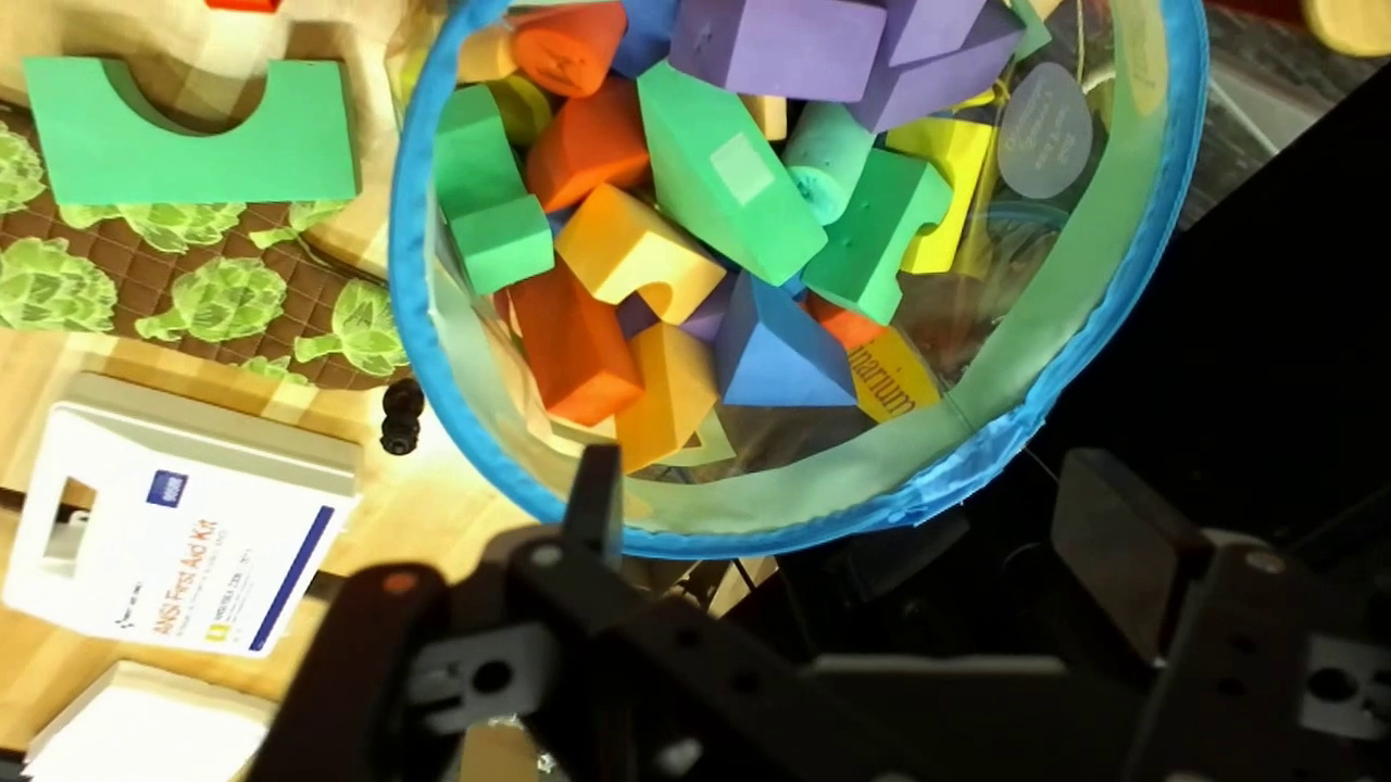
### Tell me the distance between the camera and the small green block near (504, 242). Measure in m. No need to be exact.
0.33 m.

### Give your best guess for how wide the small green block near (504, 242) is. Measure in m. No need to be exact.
0.04 m.

